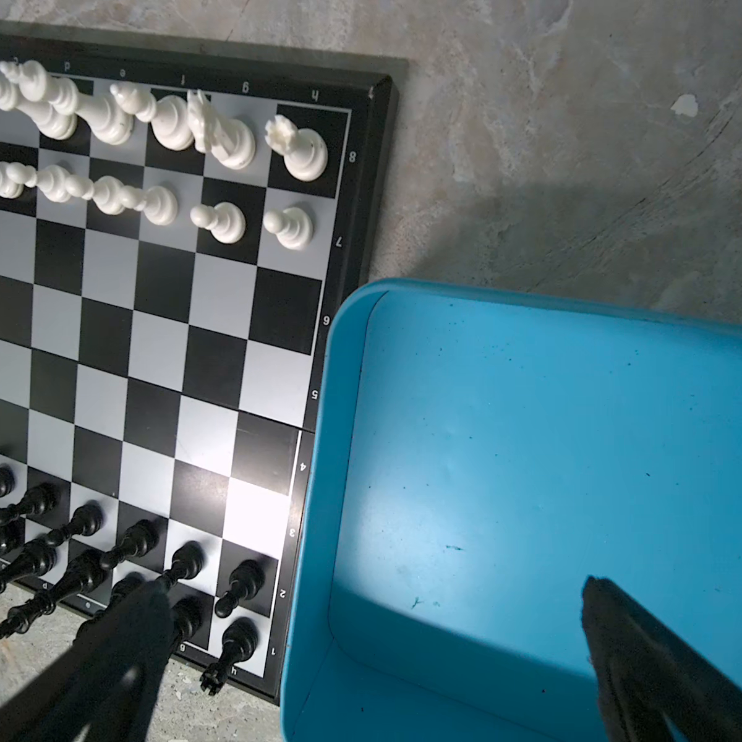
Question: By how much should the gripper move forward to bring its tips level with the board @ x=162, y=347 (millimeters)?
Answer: 124 millimeters

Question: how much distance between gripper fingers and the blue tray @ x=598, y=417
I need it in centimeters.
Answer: 12.5 centimeters

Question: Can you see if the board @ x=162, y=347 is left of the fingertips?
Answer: yes

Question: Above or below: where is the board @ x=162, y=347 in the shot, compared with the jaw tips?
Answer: above

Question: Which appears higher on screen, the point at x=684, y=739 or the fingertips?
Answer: the fingertips

